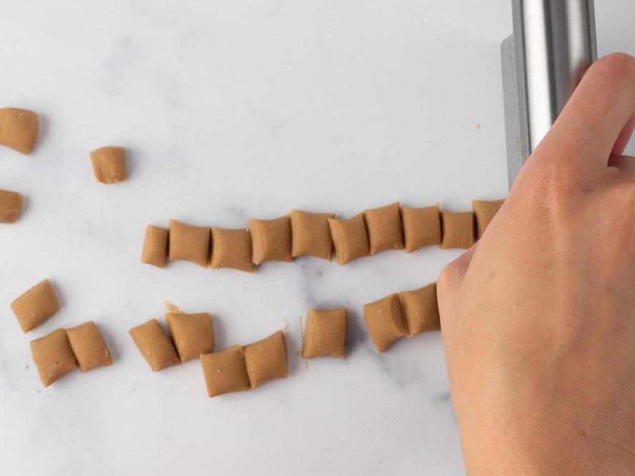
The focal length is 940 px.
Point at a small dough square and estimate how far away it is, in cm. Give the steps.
Pixel: (385, 321)
Opposite edges: (380, 353), (389, 294)
Span in the image = √((389 − 380)² + (353 − 294)²) = 60 px
Actual span ≈ 2.0 cm
Depth = focal length × actual span ÷ span in the image = 940 × 2.0 ÷ 60 = 31.3 cm
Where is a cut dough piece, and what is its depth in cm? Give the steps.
Pixel: (53, 356)
Opposite edges: (53, 330), (53, 383)
Span in the image = 383 − 330 = 53 px
Actual span ≈ 1.8 cm
Depth = focal length × actual span ÷ span in the image = 940 × 1.8 ÷ 53 = 31.9 cm
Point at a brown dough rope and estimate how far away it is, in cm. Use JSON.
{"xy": [429, 229], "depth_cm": 32.5}
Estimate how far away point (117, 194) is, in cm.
33.1
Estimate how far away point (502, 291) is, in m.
0.243
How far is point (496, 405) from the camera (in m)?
0.236
